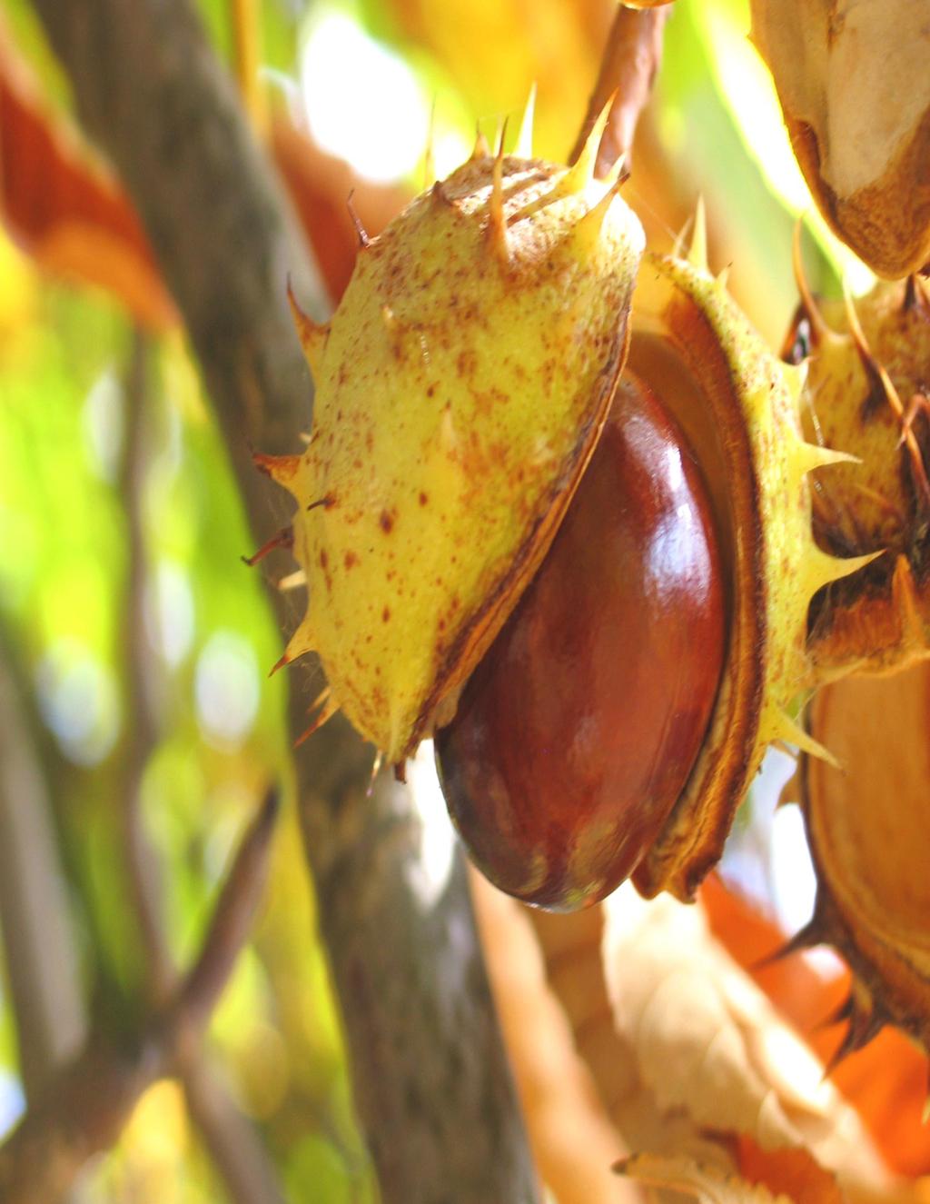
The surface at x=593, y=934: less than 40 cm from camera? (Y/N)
Y
